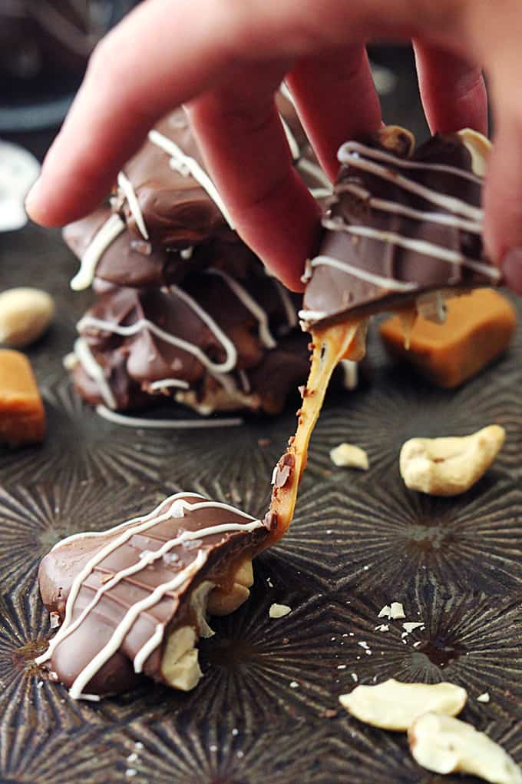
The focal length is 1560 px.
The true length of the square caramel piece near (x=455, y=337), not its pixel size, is 2.9cm.
